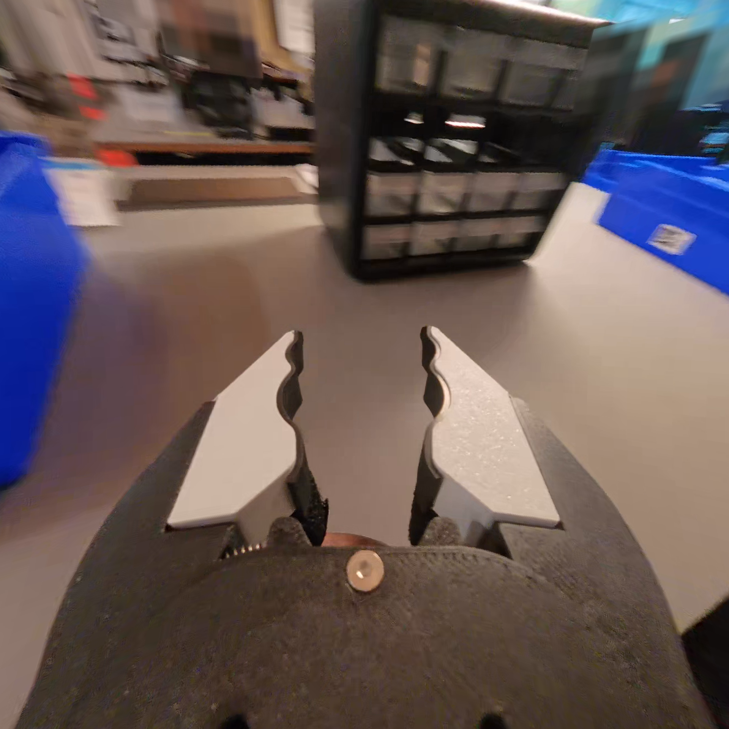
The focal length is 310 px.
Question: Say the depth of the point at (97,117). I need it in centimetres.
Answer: Maybe 217.7cm.

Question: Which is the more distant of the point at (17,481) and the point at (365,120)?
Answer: The point at (365,120) sits farther back.

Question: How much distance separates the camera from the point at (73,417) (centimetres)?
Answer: Looks like 20.0cm.

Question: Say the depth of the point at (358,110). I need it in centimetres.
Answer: 23.1cm or so.

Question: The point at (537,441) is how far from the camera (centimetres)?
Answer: Depth: 7.8cm.

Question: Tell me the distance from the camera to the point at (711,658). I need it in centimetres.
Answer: About 16.1cm.

